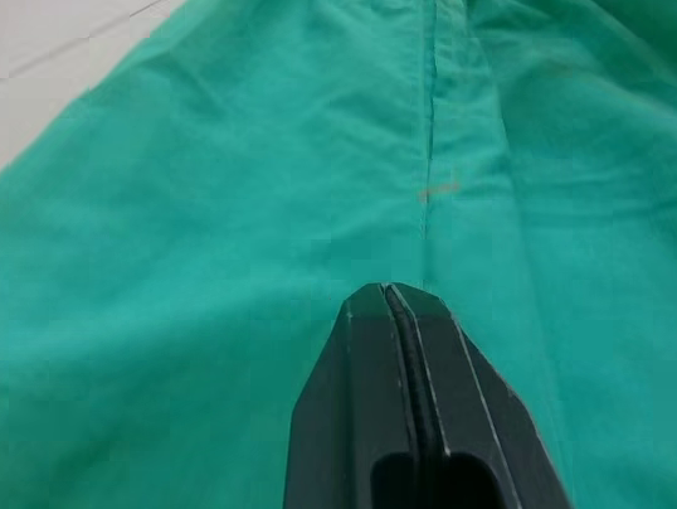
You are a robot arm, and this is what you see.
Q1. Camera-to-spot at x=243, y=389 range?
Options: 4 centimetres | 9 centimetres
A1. 9 centimetres

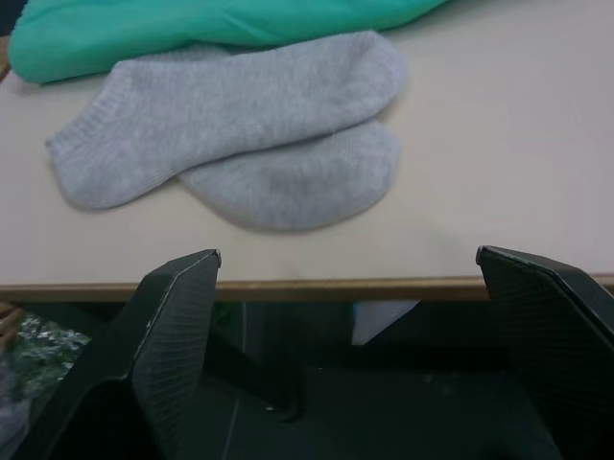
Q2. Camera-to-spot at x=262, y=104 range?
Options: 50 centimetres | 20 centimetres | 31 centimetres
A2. 20 centimetres

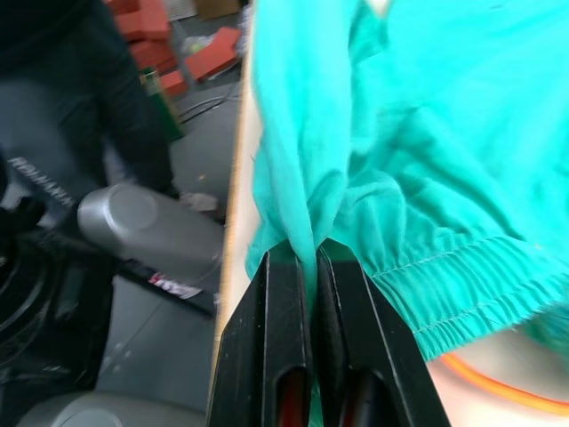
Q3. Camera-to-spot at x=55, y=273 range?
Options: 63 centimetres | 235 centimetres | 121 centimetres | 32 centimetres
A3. 32 centimetres

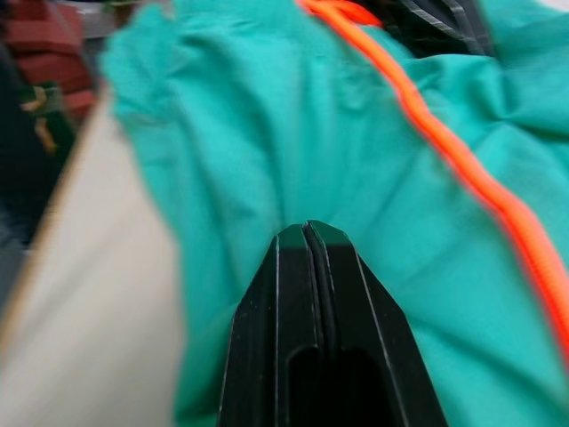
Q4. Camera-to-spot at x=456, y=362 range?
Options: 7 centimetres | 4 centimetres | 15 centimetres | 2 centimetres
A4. 7 centimetres

